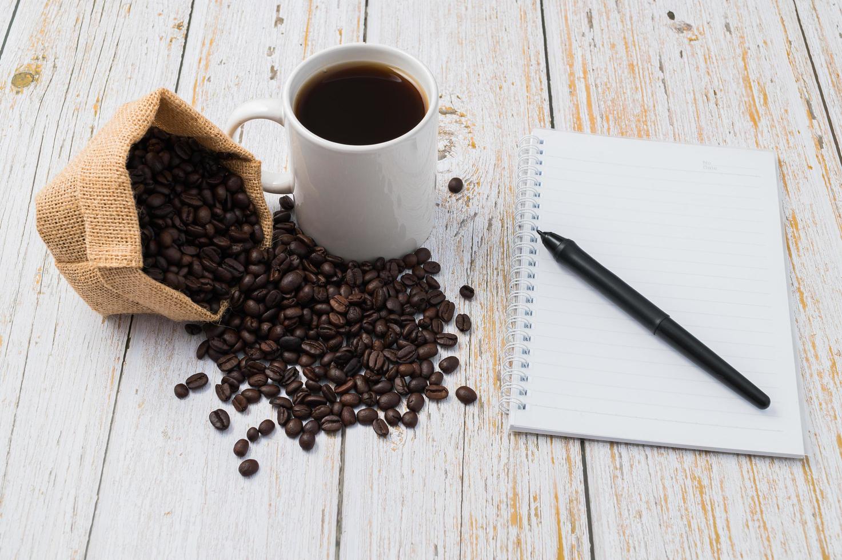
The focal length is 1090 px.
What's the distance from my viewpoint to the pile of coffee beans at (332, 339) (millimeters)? I'd say 547 mm.
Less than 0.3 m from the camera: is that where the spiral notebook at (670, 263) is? no
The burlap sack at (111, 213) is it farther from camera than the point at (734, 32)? no
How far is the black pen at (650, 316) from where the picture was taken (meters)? 0.552 m.
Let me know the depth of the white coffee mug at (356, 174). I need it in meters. 0.515 m or so.
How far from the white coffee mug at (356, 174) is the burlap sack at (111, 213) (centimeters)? They're about 11.3 cm apart.
